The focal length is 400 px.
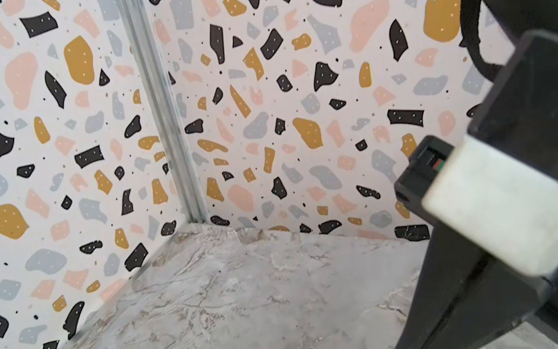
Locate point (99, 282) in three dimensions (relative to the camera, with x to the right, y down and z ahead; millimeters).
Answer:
(-302, 172, 642)

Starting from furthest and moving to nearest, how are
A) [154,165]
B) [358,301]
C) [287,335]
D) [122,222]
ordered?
1. [154,165]
2. [122,222]
3. [358,301]
4. [287,335]

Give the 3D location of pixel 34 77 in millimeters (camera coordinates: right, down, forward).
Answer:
(-343, -124, 559)

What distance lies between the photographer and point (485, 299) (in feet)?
0.496

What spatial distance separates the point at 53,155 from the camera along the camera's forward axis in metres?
0.580

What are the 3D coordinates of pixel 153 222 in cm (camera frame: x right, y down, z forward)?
(-24.6, 9.1, 76.0)

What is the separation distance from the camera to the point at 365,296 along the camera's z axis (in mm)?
533

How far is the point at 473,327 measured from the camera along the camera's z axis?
152 millimetres

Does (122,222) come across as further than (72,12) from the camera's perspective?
Yes

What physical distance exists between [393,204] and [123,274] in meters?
0.488

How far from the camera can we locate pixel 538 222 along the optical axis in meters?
0.091

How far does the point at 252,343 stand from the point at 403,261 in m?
0.249

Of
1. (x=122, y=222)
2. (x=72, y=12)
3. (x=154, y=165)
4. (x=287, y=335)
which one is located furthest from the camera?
(x=154, y=165)

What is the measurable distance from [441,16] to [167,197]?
0.557 meters

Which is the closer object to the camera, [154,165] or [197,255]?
[197,255]

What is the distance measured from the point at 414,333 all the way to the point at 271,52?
1.841 ft

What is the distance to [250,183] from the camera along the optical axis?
2.576 feet

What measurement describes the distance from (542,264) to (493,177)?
22 millimetres

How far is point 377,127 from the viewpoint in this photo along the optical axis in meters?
0.644

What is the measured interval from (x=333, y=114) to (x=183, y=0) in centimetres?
30.7

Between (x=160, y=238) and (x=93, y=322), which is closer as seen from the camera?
(x=93, y=322)

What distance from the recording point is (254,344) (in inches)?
19.38

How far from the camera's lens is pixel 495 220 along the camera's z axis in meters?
0.095
